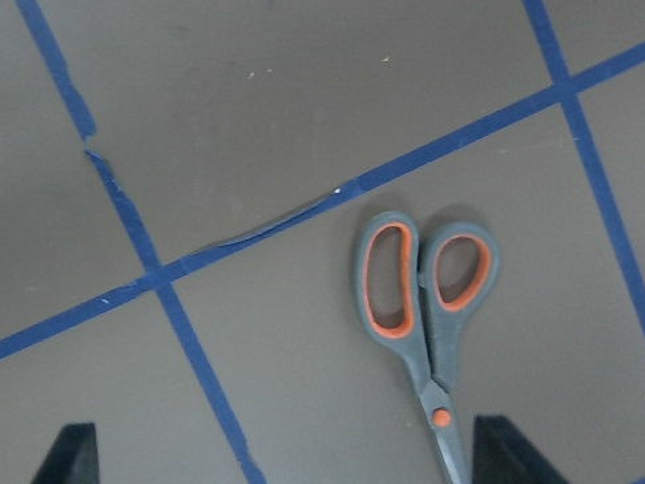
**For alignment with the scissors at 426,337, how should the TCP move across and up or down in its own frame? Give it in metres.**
right 0.091 m / down 0.031 m

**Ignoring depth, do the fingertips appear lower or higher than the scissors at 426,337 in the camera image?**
lower

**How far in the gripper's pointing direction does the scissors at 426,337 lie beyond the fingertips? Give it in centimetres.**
17.7 cm

